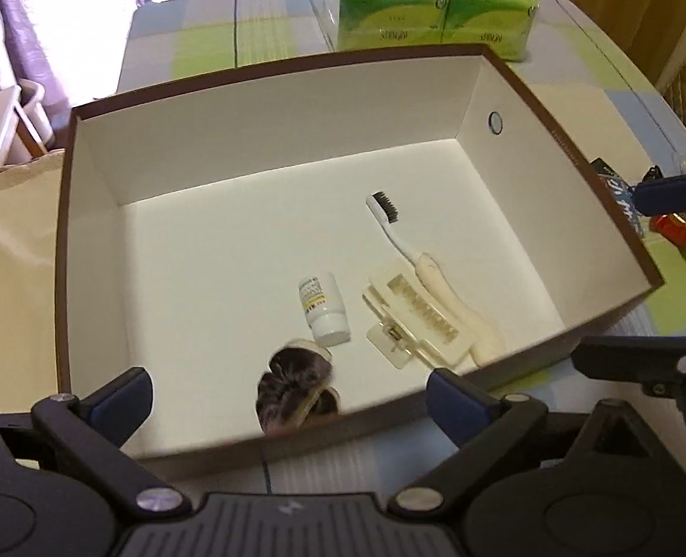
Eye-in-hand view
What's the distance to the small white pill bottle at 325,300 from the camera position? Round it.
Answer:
approximately 30 centimetres
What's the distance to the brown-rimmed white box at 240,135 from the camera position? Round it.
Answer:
approximately 34 centimetres
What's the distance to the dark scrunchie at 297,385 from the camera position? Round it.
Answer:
approximately 26 centimetres
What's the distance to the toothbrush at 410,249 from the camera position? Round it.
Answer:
approximately 35 centimetres
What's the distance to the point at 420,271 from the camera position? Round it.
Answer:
approximately 34 centimetres
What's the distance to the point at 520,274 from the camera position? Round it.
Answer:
approximately 36 centimetres
